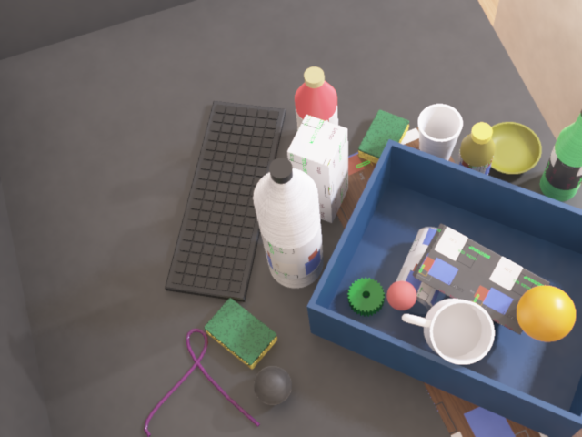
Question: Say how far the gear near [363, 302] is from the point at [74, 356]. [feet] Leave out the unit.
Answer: 1.5

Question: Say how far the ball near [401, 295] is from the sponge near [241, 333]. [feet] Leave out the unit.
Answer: 0.8

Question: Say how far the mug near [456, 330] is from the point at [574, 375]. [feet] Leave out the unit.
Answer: 0.6

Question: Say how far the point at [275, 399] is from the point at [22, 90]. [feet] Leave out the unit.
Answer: 2.5

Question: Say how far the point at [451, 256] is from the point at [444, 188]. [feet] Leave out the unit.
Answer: 0.5

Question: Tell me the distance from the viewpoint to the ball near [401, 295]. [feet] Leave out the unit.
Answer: 4.0

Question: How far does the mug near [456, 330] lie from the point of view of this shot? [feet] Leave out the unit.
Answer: 4.0

